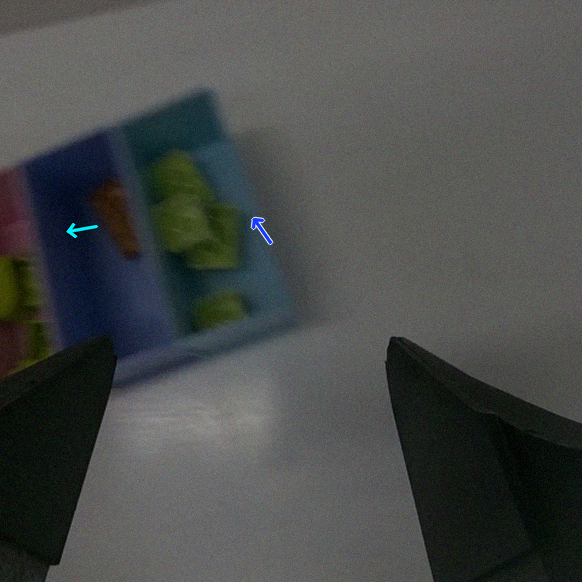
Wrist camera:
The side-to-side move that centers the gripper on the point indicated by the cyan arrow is 143mm left.
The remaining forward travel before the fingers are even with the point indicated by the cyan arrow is 176mm.
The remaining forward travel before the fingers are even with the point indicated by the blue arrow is 199mm.
